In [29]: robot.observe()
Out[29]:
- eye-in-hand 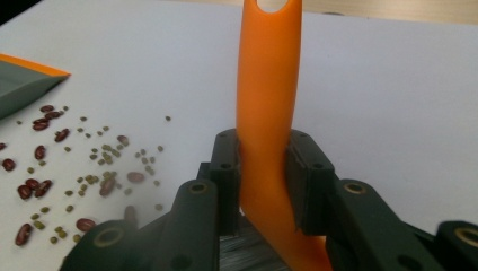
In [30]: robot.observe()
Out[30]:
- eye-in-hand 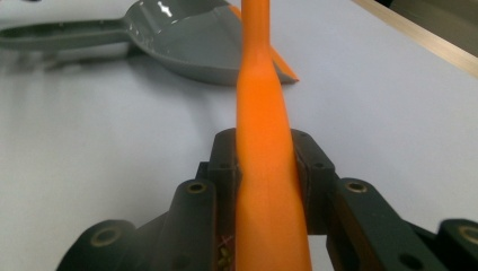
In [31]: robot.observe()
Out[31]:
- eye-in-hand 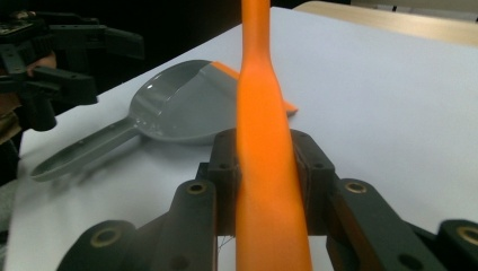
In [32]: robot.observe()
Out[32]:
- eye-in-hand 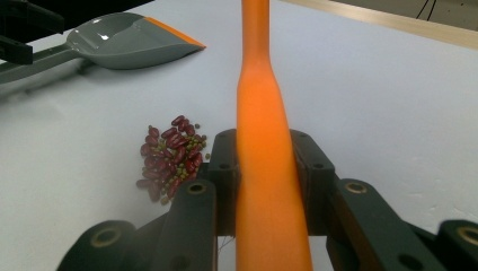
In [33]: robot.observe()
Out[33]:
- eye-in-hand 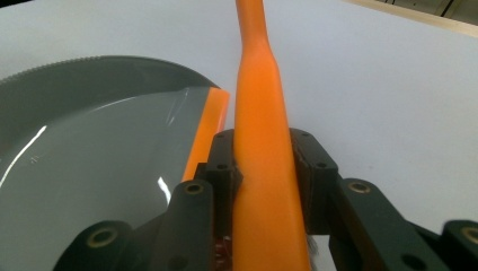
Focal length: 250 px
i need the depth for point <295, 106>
7.8 in.
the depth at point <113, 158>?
6.4 in.
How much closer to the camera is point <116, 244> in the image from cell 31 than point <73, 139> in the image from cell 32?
7.4 in.
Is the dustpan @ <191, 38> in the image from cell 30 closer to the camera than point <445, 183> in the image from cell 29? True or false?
False.
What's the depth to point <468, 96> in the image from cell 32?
9.0 in.
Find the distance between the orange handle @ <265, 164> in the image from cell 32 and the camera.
3.3 in.
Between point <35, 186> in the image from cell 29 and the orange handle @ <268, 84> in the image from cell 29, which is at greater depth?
Point <35, 186> in the image from cell 29.
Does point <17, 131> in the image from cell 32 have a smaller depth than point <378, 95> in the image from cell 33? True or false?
False.
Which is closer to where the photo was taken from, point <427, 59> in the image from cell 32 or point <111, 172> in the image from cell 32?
Point <111, 172> in the image from cell 32.
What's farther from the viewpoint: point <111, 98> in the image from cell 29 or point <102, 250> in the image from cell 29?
Point <111, 98> in the image from cell 29.
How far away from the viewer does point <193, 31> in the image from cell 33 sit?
11.1 in.
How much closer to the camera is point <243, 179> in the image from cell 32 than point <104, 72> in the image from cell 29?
8.7 in.
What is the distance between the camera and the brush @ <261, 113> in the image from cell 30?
3.5 in.
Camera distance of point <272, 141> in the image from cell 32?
3.4 in.
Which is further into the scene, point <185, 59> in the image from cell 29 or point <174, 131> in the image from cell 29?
Point <185, 59> in the image from cell 29.
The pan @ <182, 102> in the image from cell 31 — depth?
12.8 in.
